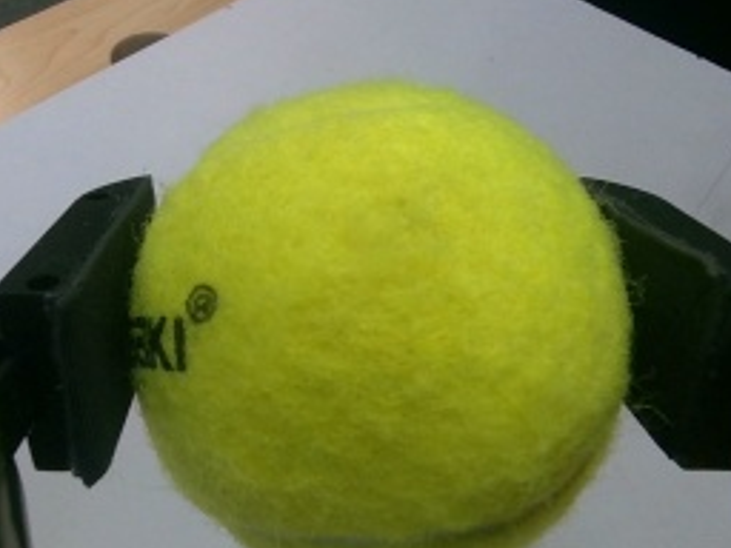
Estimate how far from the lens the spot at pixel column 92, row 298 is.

80 millimetres

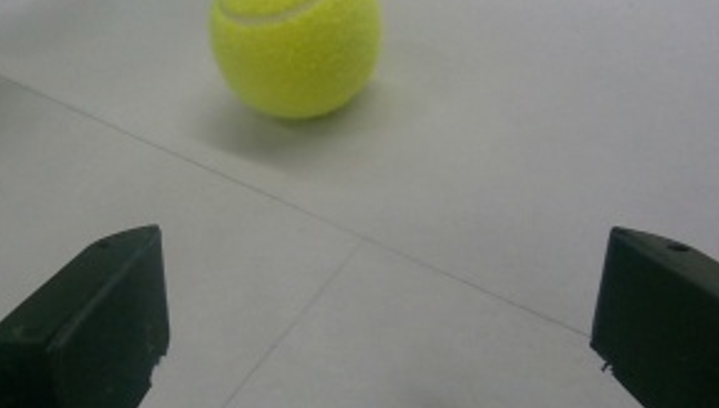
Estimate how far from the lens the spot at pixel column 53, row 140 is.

239 millimetres

